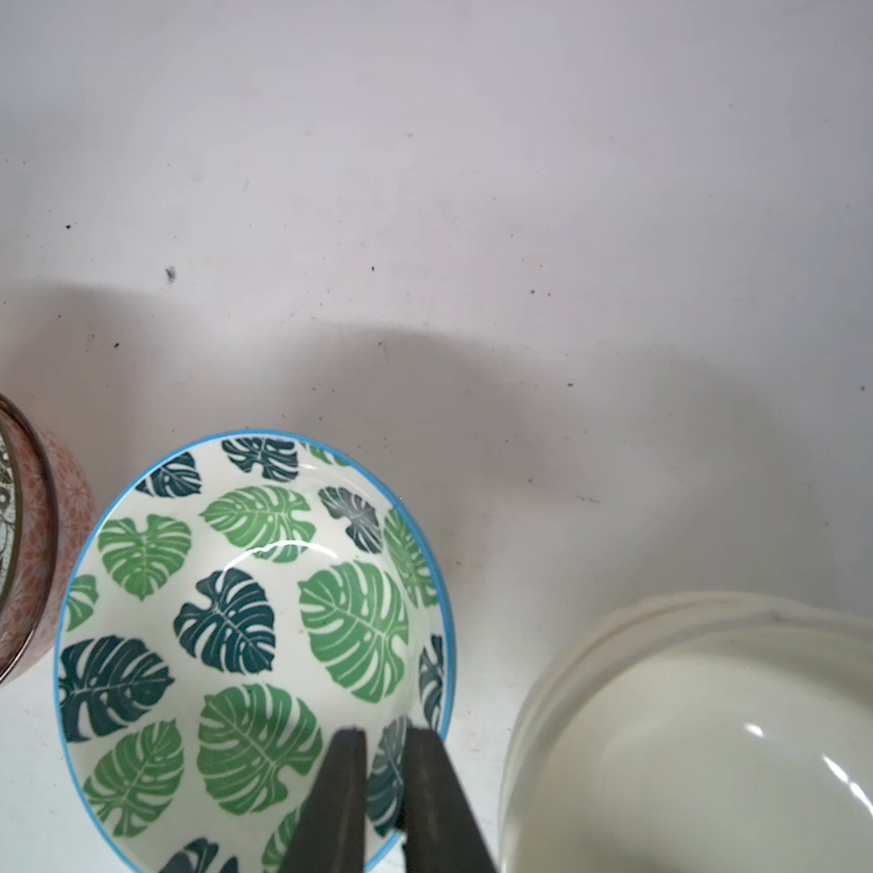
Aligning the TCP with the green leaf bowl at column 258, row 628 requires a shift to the left.
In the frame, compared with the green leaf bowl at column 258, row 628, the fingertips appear lower.
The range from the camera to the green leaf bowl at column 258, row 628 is 20 cm.
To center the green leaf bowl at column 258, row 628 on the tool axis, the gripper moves 4 cm left and 6 cm down.
